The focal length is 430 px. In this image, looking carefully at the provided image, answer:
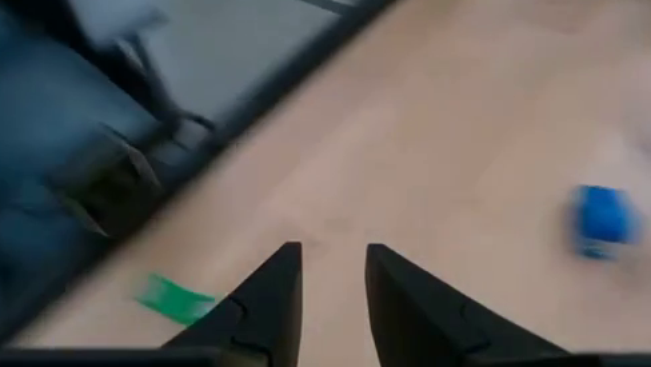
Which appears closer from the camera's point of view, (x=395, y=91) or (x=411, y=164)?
(x=411, y=164)

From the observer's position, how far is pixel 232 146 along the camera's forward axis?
0.951 feet

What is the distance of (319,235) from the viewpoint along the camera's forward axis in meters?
0.248

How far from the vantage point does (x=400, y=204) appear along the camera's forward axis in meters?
0.261

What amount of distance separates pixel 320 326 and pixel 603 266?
0.153 meters

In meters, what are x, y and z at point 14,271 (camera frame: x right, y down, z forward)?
(-0.182, 0.051, 0.239)

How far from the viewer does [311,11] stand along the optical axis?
1.279ft

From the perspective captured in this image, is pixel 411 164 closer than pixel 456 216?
No

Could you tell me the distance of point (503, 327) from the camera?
6.7 cm

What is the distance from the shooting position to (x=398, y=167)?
27.8 centimetres

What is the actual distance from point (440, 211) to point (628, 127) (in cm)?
14.8

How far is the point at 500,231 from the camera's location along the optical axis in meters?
0.249

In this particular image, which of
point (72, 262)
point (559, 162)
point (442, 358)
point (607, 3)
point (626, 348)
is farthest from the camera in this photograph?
point (607, 3)

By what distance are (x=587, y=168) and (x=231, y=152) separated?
0.225m

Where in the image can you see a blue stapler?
(603, 219)

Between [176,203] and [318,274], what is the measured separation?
9.9 centimetres

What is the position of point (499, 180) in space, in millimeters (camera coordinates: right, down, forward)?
(106, -2, 270)

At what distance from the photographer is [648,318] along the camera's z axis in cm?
21.9
